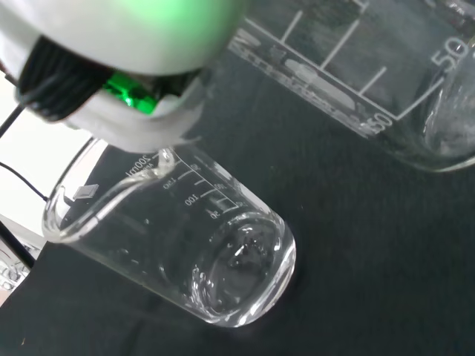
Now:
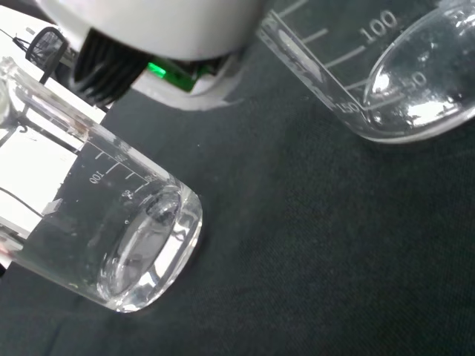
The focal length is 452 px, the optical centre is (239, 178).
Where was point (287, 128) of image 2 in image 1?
[380, 172]
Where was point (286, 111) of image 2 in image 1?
[374, 153]
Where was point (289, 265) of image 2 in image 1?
[410, 312]
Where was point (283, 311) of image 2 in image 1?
out of view
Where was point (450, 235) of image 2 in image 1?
out of view
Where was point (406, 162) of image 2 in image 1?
out of view
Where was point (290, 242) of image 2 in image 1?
[407, 290]
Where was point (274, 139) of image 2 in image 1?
[366, 180]
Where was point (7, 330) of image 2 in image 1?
[64, 321]
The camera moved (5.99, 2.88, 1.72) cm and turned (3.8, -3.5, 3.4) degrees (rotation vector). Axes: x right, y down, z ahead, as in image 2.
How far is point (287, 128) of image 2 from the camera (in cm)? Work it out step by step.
Match in image 1: (380, 172)
Lens distortion: small
Without the rotation = (380, 172) rotated by (-3.8, 3.5, -3.4) degrees = (411, 193)
Shift in x = 411 − 287 = 124 px
Pixels from centre = 411 − 239 = 172 px
Depth = (focal length × move right − pixels from centre × move ahead) / shift = (452 × 5.99 − 172 × 1.72) / 124 = (2707.48 − 295.84) / 124 = 2411.64 / 124 = 19.4 cm
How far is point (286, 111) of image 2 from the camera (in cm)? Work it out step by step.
Match in image 1: (374, 153)
Lens distortion: small
Without the rotation = (374, 153) rotated by (-3.8, 3.5, -3.4) degrees = (403, 174)
Shift in x = 403 − 286 = 117 px
Pixels from centre = 403 − 239 = 164 px
Depth = (focal length × move right − pixels from centre × move ahead) / shift = (452 × 5.99 − 164 × 1.72) / 117 = (2707.48 − 282.08) / 117 = 2425.4 / 117 = 20.7 cm
